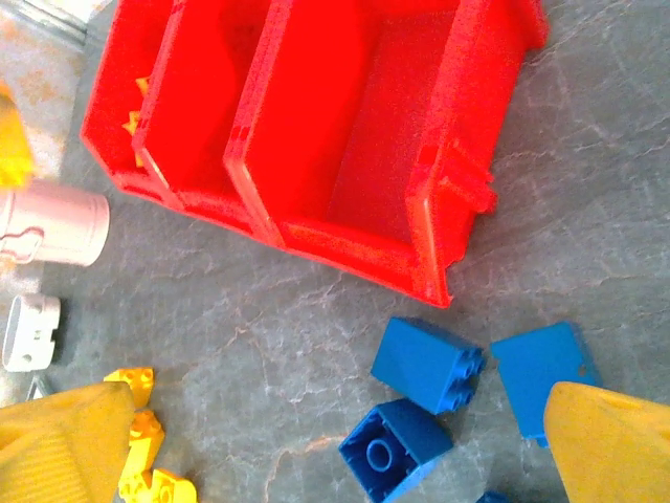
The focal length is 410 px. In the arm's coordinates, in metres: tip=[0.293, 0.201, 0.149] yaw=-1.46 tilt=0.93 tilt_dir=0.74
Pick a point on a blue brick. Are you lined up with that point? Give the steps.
Blue brick: pixel (545, 356)
Going straight down, the gripper lands at: (491, 377)
Gap right in the image ≈ 0.022 m
Gap up in the image ≈ 0.009 m
Image right, in the arm's axes = (cos(yaw), sin(yaw)) = (cos(-1.46), sin(-1.46)) = (0.111, -0.994)
Image up, in the arm's axes = (-sin(yaw), cos(yaw)) = (0.994, 0.111)
Move = gap right * image right + gap up * image up = 0.022 * (0.111, -0.994) + 0.009 * (0.994, 0.111) = (0.011, -0.021) m
Target = tip + move = (0.293, 0.201) + (0.011, -0.021) = (0.304, 0.180) m
Distance to move = sqrt(0.011^2 + (-0.021)^2) = 0.024 m
Lined up (within 0.02 m)? 0.024 >= 0.02, so no
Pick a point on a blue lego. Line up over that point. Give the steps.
Blue lego: pixel (424, 362)
Going straight down, the gripper lands at: (491, 377)
Gap right in the image ≈ -0.030 m
Gap up in the image ≈ 0.005 m
Image right, in the arm's axes = (cos(yaw), sin(yaw)) = (cos(-1.46), sin(-1.46)) = (0.111, -0.994)
Image up, in the arm's axes = (-sin(yaw), cos(yaw)) = (0.994, 0.111)
Move = gap right * image right + gap up * image up = -0.030 * (0.111, -0.994) + 0.005 * (0.994, 0.111) = (0.002, 0.030) m
Target = tip + move = (0.293, 0.201) + (0.002, 0.030) = (0.295, 0.231) m
Distance to move = sqrt(0.002^2 + 0.030^2) = 0.030 m
Lined up before moving (within 0.02 m)? 0.030 >= 0.02, so no
